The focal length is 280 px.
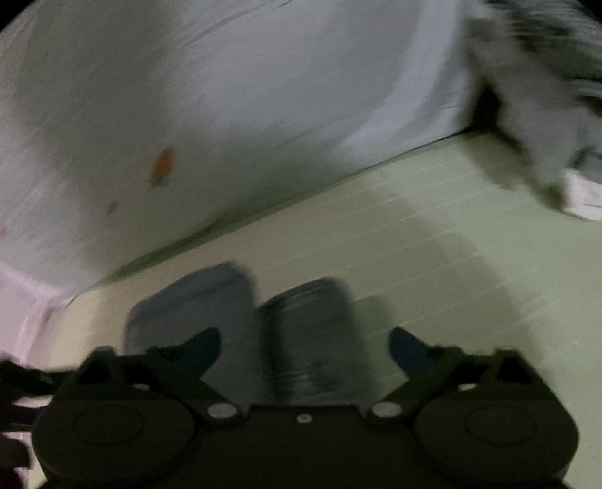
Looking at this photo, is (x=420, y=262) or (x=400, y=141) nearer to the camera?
(x=420, y=262)

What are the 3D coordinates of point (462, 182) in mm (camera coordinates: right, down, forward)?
(221, -109, 343)

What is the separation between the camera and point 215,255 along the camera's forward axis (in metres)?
0.435

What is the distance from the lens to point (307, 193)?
45.9cm

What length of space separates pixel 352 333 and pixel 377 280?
0.232 ft

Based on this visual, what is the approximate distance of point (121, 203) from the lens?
0.370 metres

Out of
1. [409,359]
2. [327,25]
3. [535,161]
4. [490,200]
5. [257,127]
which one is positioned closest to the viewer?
[409,359]

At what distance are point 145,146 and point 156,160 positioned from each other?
29 millimetres

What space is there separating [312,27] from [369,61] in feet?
0.308

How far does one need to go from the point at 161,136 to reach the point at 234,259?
21.0 cm

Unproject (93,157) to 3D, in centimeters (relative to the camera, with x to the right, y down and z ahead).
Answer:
(-30.4, -14.4, 29.1)

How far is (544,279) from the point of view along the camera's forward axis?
0.685 ft

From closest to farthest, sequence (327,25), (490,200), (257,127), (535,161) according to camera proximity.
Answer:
1. (535,161)
2. (327,25)
3. (490,200)
4. (257,127)

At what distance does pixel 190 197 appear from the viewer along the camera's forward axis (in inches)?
16.22

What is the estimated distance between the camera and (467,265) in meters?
0.261

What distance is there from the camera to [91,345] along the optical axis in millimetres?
405

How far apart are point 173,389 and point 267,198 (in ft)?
1.377

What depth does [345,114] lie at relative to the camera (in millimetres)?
365

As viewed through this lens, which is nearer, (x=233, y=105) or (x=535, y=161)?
(x=535, y=161)

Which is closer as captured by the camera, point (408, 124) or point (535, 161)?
point (535, 161)

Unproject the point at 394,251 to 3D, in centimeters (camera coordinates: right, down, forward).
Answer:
(9.9, -0.8, 31.1)

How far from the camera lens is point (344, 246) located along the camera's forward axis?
1.135 ft

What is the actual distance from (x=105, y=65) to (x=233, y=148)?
223mm
